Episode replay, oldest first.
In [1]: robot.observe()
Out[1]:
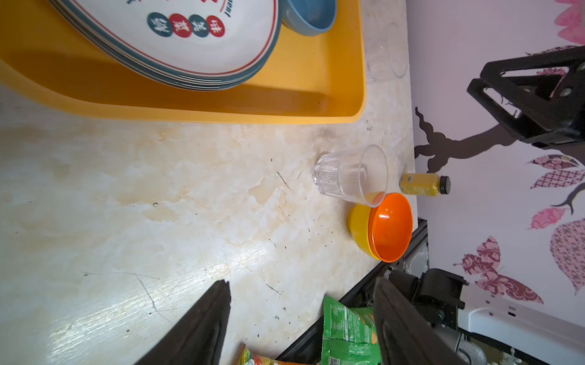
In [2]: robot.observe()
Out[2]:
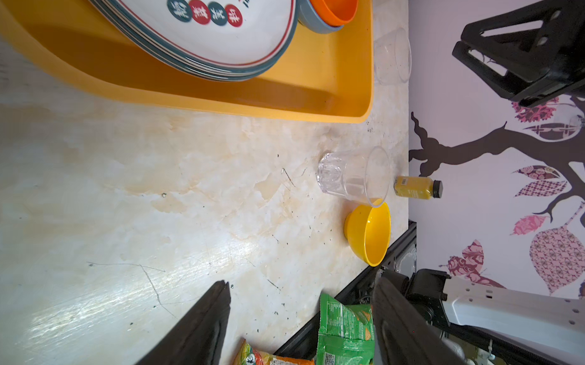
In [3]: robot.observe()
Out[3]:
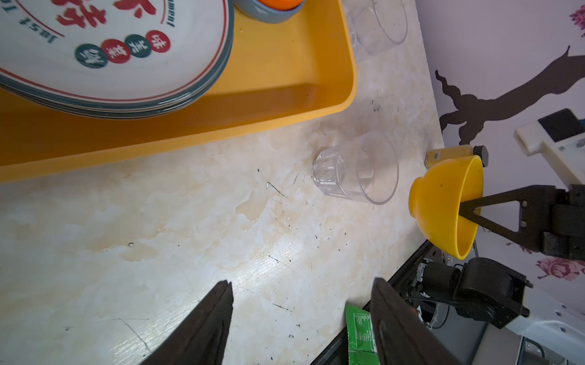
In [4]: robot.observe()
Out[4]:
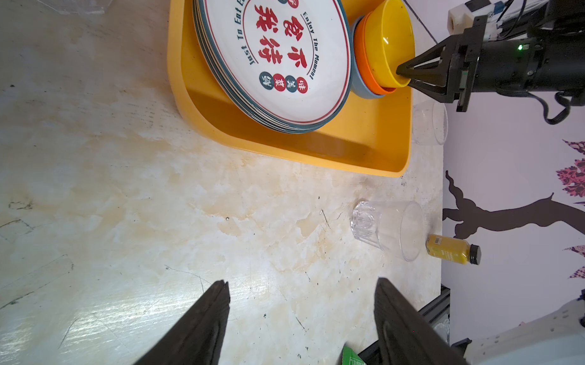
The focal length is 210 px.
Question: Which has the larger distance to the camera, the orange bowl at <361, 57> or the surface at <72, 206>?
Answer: the orange bowl at <361, 57>

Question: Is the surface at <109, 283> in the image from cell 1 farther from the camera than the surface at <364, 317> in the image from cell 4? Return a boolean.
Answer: false

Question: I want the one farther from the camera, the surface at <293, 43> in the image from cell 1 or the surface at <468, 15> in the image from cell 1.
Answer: the surface at <468, 15> in the image from cell 1

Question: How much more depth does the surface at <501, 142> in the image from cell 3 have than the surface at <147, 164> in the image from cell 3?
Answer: roughly 30.9 cm

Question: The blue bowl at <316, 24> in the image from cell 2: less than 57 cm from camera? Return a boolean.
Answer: true

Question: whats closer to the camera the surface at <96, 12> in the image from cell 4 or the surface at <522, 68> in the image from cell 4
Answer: the surface at <96, 12> in the image from cell 4

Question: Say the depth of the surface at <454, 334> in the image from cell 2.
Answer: roughly 38.1 cm

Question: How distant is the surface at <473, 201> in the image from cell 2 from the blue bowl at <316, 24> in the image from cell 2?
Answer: roughly 65.8 cm

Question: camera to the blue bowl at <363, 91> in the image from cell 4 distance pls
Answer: roughly 32.2 cm

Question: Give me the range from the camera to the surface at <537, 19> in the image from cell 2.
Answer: roughly 17.9 cm

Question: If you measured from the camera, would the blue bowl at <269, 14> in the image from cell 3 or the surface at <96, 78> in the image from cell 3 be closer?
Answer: the surface at <96, 78> in the image from cell 3

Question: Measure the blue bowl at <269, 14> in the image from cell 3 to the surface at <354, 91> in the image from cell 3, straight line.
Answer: roughly 12.9 cm

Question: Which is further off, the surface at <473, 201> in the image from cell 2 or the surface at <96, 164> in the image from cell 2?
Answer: the surface at <473, 201> in the image from cell 2

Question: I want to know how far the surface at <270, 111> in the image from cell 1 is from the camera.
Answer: roughly 28.1 cm

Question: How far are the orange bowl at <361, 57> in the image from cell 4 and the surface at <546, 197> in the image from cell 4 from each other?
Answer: roughly 63.3 cm

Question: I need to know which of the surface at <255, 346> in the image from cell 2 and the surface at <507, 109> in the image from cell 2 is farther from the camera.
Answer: the surface at <507, 109> in the image from cell 2

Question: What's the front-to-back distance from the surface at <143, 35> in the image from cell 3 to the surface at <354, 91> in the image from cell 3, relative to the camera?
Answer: roughly 7.8 cm

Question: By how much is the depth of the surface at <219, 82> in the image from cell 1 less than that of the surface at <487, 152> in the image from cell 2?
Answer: 37.9 cm

